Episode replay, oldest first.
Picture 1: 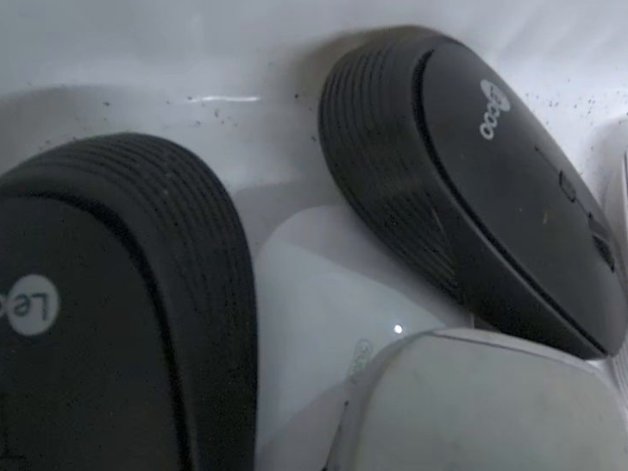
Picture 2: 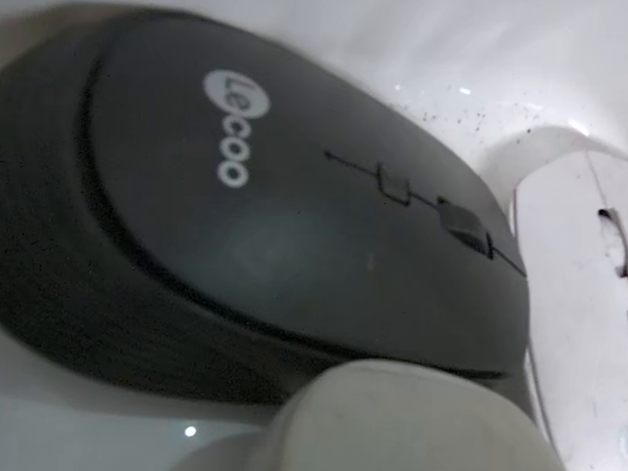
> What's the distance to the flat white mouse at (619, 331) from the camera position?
12.1 cm
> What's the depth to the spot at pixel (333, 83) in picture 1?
13.2 cm
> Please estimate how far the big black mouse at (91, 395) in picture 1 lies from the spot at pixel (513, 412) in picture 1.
6.9 cm
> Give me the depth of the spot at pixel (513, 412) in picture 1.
9.8 cm
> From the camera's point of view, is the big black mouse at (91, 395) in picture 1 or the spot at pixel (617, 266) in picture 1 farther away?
the spot at pixel (617, 266) in picture 1
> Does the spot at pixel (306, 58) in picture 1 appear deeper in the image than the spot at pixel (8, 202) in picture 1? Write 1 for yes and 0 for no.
1
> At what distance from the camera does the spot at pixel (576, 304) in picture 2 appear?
12.3 cm
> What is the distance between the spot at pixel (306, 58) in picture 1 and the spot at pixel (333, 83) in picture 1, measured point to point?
2.1 cm
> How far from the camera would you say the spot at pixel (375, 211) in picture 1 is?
12.4 cm
